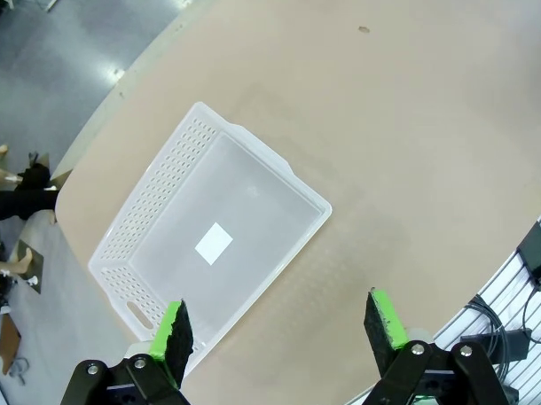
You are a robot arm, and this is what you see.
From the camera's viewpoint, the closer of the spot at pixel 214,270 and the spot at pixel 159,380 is the spot at pixel 159,380.
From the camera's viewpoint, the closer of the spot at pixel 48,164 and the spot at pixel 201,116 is the spot at pixel 201,116.
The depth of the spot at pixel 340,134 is 40 centimetres.
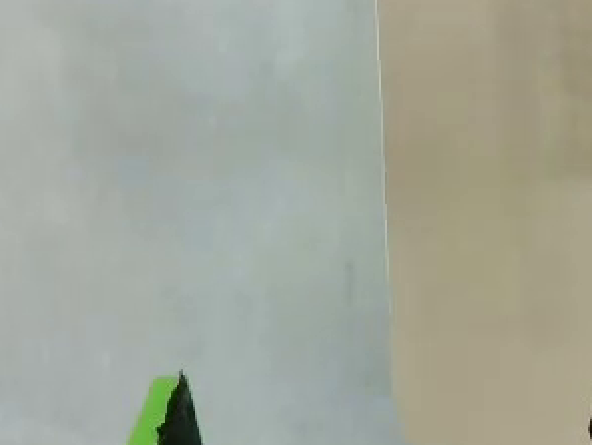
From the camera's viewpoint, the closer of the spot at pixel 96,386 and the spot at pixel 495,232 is the spot at pixel 495,232.
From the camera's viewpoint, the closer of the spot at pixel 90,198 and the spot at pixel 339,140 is the spot at pixel 339,140.
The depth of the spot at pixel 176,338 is 159 centimetres.
